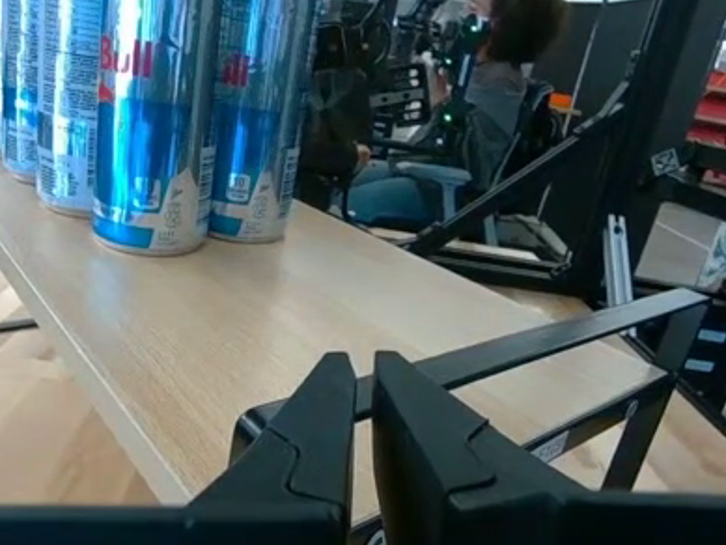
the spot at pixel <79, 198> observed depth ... 28.5 centimeters
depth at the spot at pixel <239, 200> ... 29.1 centimeters
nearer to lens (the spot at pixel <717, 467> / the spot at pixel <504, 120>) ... the spot at pixel <717, 467>
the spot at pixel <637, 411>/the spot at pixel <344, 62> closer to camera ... the spot at pixel <637, 411>
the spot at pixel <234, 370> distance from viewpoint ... 18.6 centimeters
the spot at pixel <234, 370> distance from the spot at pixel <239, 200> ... 12.5 centimeters
